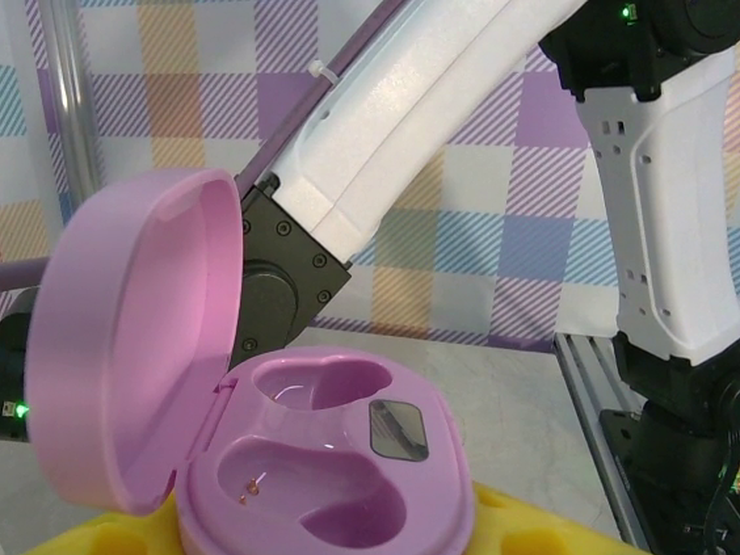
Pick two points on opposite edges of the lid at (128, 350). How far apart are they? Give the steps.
Real size ≈ 4.0 cm
Edge pixels: (101, 507), (161, 170)
Size in the image = √((161 - 101)² + (507 - 170)²) = 342 px
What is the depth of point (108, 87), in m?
0.77
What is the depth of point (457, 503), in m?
0.06
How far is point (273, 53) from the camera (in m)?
0.70
